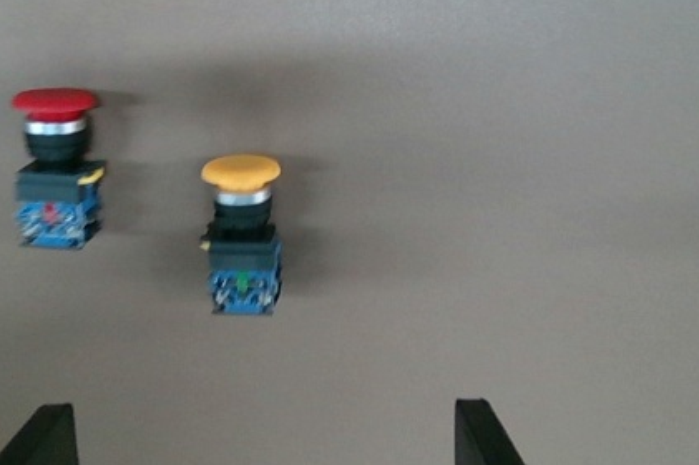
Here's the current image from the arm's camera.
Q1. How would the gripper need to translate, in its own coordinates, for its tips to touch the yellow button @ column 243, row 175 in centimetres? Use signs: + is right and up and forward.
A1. [-1.9, +4.4, +15.7]

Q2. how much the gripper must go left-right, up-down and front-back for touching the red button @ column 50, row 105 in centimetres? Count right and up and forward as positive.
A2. [-11.3, +7.8, +16.0]

